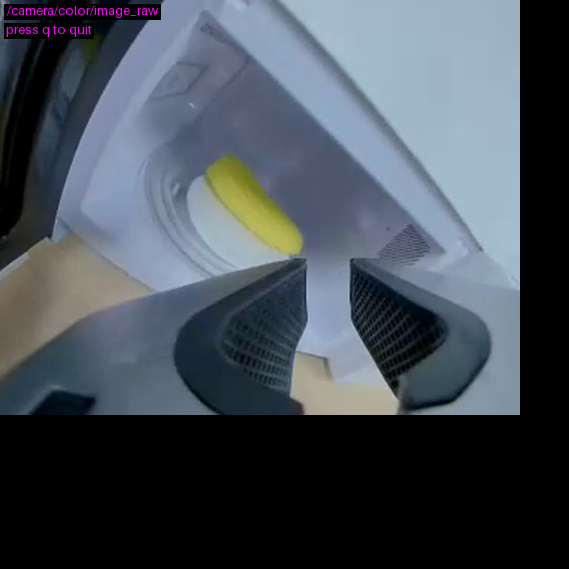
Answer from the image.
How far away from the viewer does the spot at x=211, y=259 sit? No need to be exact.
Roughly 9 inches.

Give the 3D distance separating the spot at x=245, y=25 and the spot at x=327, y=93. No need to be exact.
roughly 2 inches

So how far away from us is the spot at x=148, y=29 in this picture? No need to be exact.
3 inches or so.

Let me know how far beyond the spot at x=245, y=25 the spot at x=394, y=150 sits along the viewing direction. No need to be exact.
by 1 inch

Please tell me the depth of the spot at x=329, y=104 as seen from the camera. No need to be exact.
4 inches from the camera.

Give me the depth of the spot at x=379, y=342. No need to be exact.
Around 3 inches.

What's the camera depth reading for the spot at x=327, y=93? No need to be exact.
Around 4 inches.

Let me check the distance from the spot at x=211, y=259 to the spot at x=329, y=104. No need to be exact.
I'd say 7 inches.

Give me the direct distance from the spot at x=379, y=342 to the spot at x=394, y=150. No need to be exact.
I'd say 4 inches.

